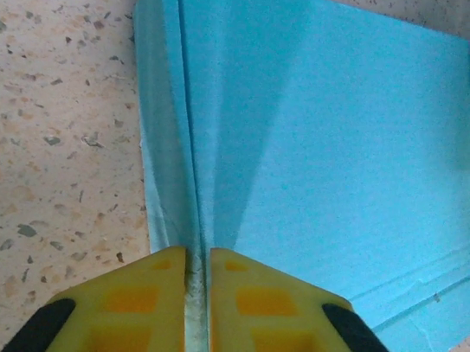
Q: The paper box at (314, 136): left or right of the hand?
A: right
